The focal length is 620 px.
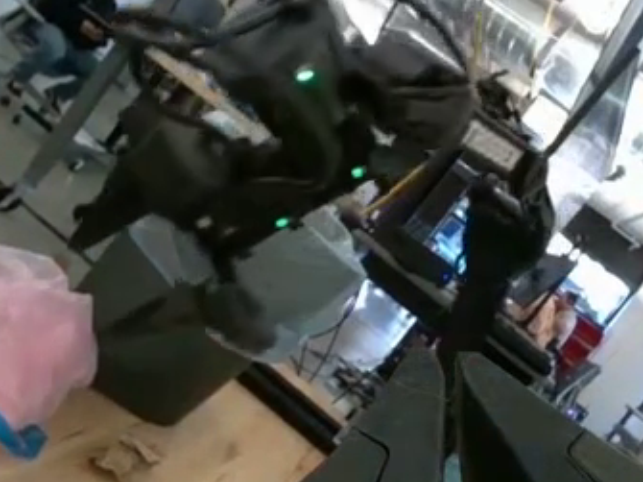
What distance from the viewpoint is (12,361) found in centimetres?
43.3

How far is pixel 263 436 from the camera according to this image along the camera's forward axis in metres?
0.690

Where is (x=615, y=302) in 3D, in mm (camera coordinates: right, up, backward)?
(1979, -410, -3963)

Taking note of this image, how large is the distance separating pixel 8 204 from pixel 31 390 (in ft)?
8.772

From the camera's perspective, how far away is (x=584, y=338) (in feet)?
11.534

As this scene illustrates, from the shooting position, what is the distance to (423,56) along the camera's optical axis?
386mm

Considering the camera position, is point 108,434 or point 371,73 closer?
point 371,73

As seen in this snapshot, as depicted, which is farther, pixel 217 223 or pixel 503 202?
pixel 503 202

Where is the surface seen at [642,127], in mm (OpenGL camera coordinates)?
(1948, 692, -3594)

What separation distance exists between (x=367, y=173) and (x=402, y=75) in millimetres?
66

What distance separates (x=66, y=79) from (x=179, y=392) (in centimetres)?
398.2

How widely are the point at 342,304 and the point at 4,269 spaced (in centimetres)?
25.8

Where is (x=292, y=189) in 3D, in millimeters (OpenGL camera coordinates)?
(-16, 32, -392)

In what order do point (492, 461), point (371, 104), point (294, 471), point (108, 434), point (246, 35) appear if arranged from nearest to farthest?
point (492, 461), point (246, 35), point (371, 104), point (108, 434), point (294, 471)

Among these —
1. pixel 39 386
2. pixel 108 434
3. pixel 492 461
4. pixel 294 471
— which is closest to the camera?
pixel 492 461

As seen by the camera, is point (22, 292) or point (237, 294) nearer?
point (237, 294)

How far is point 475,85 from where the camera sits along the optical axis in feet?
1.351

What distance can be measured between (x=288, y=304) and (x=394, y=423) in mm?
463

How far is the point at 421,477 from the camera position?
6.1 cm

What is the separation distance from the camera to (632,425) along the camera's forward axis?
373.4 cm

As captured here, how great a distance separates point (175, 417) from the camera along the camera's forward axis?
58.7 centimetres

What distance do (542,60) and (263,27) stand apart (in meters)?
4.056

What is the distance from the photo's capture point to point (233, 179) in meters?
0.383
